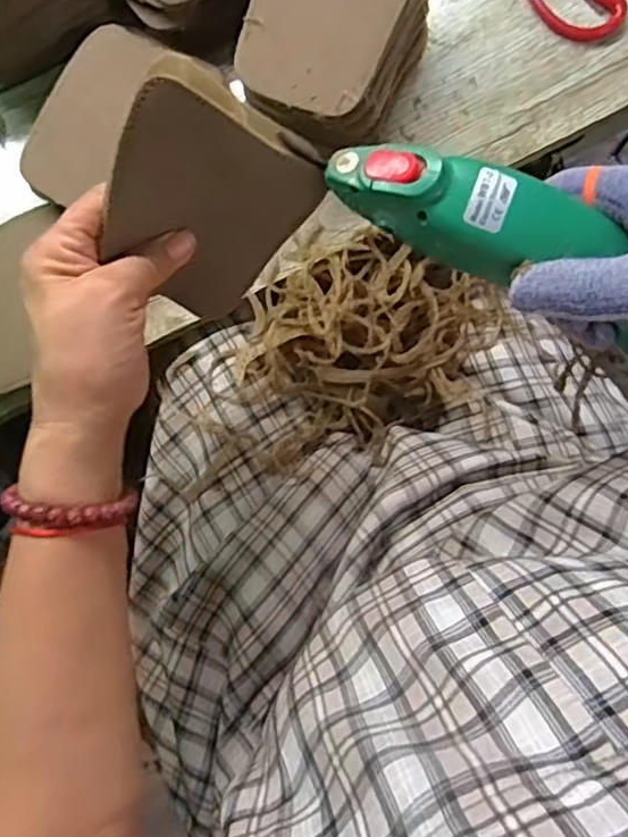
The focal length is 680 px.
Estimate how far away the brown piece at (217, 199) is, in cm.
32.7
